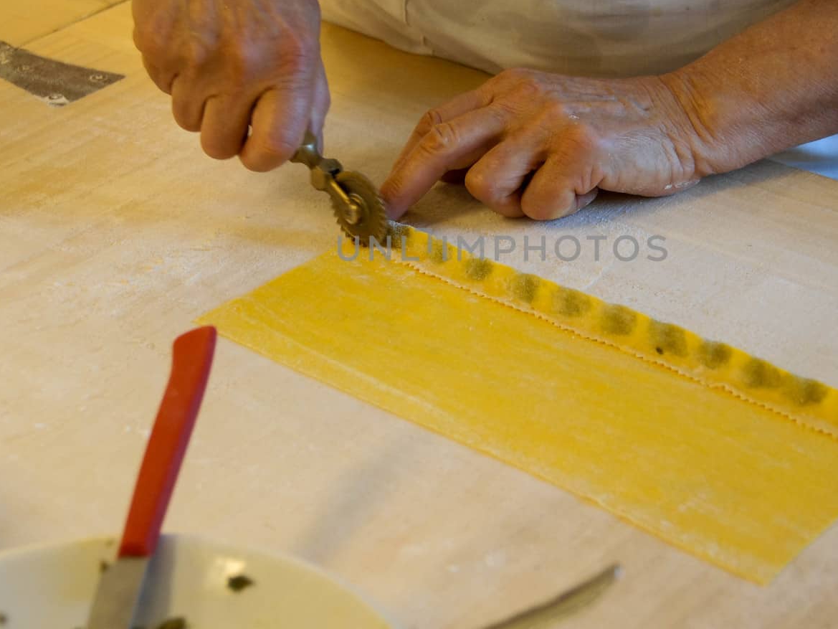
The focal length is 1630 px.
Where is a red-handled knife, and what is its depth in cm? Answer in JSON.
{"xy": [155, 480], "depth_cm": 71.9}
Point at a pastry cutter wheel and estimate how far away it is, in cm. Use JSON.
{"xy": [346, 194], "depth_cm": 98.7}
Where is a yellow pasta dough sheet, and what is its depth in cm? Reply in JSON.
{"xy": [585, 395], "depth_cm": 86.5}
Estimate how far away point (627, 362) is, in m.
0.888
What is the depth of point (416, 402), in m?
0.862
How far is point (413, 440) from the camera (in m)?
0.840
